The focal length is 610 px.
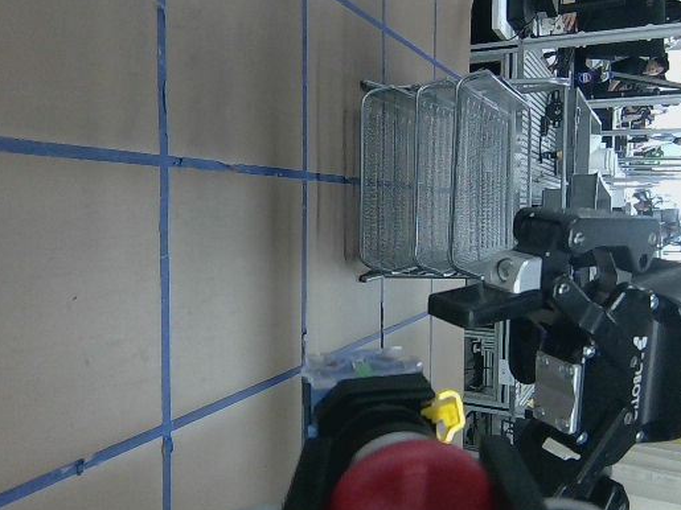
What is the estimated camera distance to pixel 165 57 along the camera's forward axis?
537 millimetres

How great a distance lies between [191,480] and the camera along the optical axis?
23.25 inches

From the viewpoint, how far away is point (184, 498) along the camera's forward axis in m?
0.584

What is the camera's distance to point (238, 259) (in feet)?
2.104

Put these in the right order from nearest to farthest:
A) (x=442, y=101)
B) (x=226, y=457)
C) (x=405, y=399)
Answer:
(x=405, y=399)
(x=226, y=457)
(x=442, y=101)

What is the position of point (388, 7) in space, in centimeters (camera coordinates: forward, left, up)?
(95.1, -7.4, 38.6)

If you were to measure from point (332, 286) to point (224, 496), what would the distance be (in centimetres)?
30.2

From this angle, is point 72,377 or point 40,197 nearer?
point 40,197

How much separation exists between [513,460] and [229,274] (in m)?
0.513

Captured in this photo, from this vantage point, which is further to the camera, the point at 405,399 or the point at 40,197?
the point at 40,197

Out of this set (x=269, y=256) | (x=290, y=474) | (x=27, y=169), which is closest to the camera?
(x=27, y=169)

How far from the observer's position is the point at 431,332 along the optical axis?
119.8 cm

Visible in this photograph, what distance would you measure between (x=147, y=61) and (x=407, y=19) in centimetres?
62.2

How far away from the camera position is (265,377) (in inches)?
27.28

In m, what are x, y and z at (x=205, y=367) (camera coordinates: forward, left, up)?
(0.601, 0.131, -0.110)

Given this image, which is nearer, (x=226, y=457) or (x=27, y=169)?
(x=27, y=169)

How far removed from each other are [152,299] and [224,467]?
0.690 feet

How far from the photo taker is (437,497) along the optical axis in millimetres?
129

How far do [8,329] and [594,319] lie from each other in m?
0.371

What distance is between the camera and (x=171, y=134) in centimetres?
54.7

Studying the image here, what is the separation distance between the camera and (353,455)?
14.5cm

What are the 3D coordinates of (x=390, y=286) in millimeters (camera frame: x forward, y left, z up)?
(1007, -83, -51)

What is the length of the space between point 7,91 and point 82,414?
0.241m
